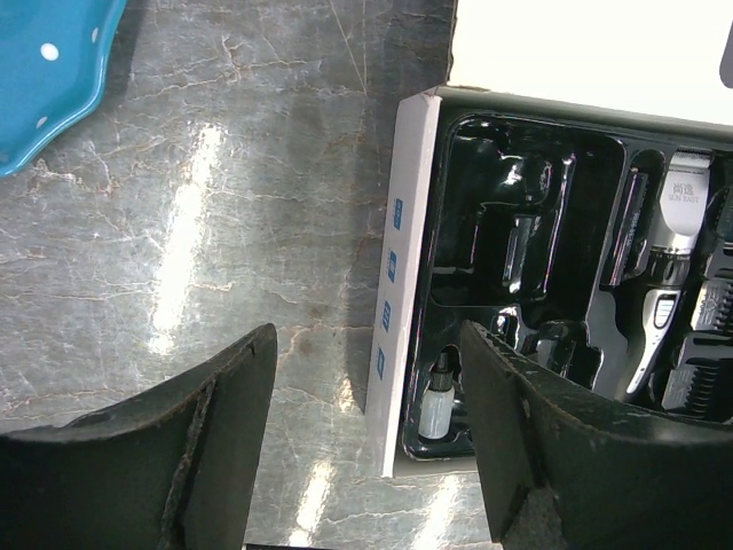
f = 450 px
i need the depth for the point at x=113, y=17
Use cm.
approximately 19 centimeters
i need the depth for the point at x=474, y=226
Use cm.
approximately 27 centimeters
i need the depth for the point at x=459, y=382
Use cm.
approximately 26 centimeters
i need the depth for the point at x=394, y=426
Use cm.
approximately 24 centimeters
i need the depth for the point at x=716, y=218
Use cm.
approximately 27 centimeters
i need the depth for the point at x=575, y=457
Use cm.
approximately 7 centimeters
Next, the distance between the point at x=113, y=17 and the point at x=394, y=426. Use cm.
approximately 24 centimeters
